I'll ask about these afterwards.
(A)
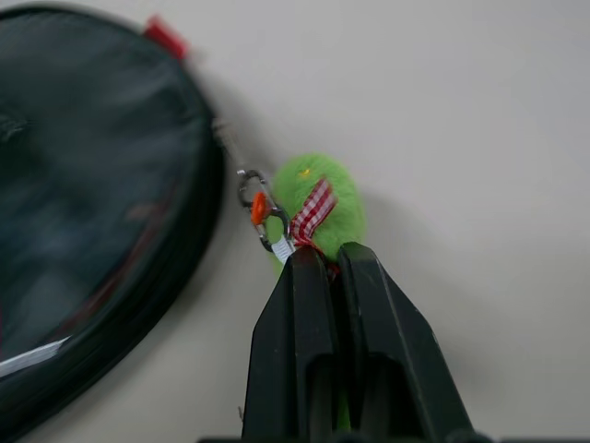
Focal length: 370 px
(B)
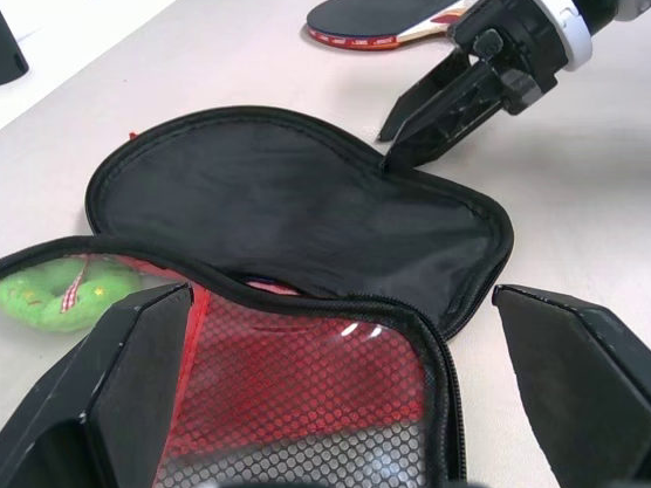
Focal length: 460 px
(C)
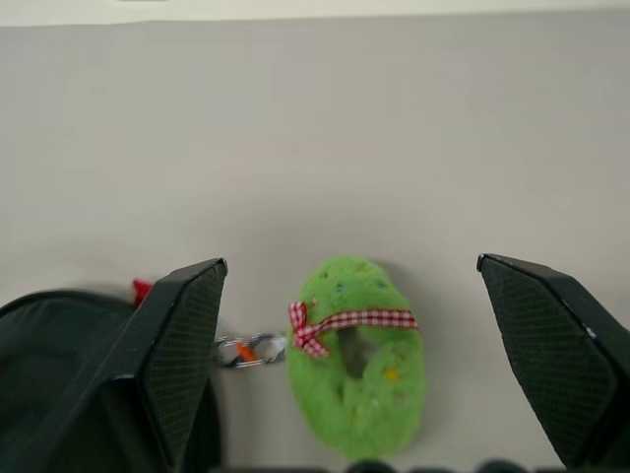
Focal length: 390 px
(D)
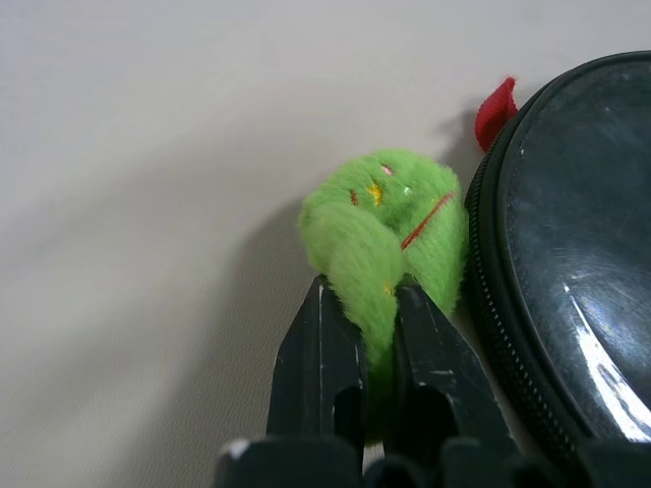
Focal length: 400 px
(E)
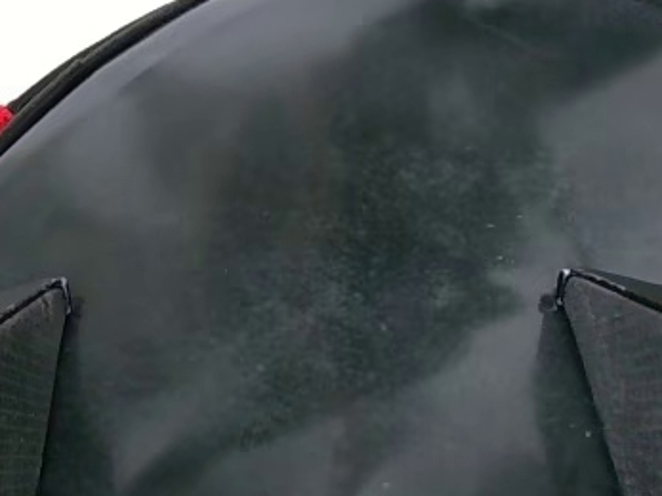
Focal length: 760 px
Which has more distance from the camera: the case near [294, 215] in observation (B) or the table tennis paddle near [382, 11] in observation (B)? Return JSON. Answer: {"estimate": "table tennis paddle"}
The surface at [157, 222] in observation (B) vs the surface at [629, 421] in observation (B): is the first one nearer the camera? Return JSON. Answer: {"estimate": false}
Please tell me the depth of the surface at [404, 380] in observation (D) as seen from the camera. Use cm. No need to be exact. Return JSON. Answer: {"estimate_cm": 6}
